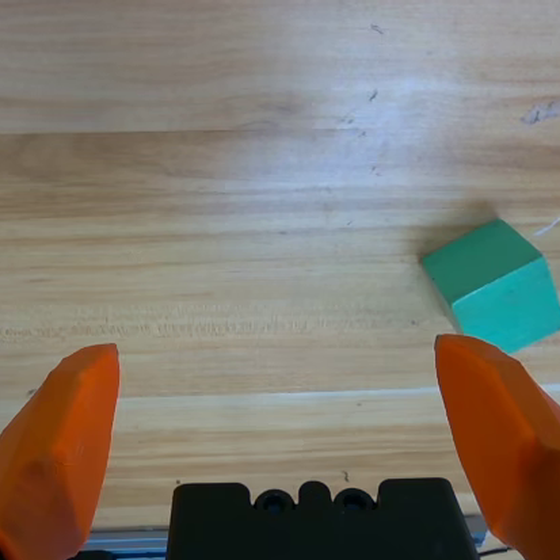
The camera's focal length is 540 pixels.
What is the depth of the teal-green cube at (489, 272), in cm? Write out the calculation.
True size ≈ 5.5 cm
Opposite edges: (468, 233), (527, 344)
Apparent size = sqrt((527 - 468)^2 + (344 - 233)^2) = 126 px
Distance = focal length * true size / apparent size = 540 * 5.5 / 126 = 23.6 cm
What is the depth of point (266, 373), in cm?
28.5
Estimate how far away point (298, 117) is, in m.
0.213
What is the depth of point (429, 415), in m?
0.308
